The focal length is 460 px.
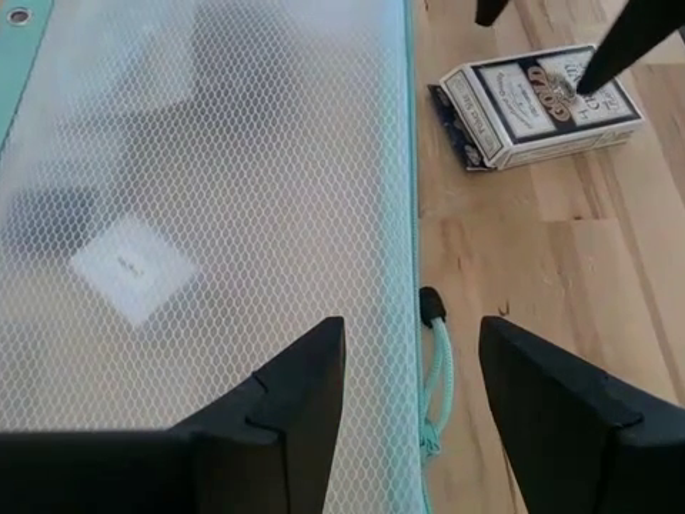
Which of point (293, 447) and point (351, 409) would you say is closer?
point (293, 447)

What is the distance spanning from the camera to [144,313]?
0.222 metres

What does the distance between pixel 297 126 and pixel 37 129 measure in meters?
0.140

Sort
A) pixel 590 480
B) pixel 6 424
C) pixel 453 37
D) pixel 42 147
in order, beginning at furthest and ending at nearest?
pixel 453 37 → pixel 42 147 → pixel 6 424 → pixel 590 480

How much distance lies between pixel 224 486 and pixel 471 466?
0.184 m

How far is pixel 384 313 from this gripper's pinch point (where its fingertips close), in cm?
11.5

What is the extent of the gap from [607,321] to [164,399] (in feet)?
0.703

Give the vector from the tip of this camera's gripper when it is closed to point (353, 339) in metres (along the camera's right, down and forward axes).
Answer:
(-0.012, 0.019, 0.109)

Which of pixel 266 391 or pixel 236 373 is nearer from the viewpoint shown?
pixel 266 391

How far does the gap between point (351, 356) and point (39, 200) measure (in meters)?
0.178

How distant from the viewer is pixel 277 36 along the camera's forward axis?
29.9cm

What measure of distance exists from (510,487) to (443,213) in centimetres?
13.6

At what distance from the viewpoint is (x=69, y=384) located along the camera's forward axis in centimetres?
20.8

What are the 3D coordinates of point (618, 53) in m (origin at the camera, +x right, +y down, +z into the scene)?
(0.118, -0.087, 0.188)

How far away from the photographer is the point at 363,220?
0.245 m

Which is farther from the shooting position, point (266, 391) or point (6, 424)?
point (6, 424)

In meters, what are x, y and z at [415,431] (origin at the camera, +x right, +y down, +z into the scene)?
(0.033, 0.077, 0.201)

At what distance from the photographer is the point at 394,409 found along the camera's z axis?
8.08 inches

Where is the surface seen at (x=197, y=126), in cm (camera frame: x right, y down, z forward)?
(-8.1, -7.4, 26.7)

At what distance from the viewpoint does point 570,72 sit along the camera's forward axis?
27.1 centimetres

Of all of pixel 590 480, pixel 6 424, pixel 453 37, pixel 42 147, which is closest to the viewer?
pixel 590 480

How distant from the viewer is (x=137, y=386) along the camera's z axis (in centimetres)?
20.8

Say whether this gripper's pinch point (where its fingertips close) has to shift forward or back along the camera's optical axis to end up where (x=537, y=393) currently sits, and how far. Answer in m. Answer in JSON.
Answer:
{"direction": "back", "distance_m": 0.033}

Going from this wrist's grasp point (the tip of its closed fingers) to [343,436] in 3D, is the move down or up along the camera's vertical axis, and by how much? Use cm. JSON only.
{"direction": "down", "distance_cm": 5.8}

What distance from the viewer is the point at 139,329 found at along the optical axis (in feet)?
0.717

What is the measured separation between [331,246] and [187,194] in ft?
0.265

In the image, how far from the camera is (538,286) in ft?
0.760
